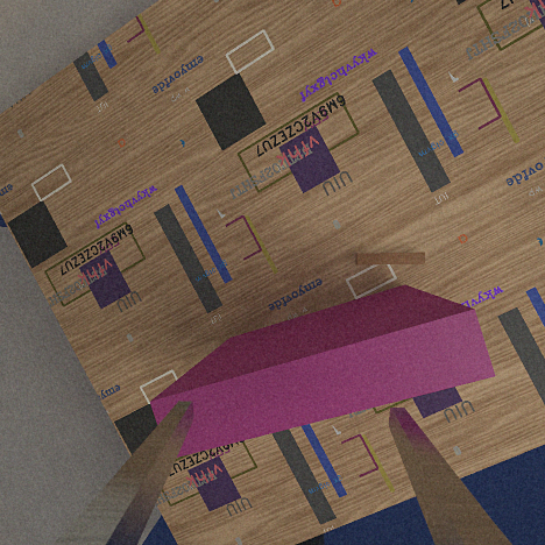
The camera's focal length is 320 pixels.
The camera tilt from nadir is 11 deg.
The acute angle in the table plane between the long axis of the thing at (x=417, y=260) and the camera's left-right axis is 1 deg.
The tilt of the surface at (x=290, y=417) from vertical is 90 deg.
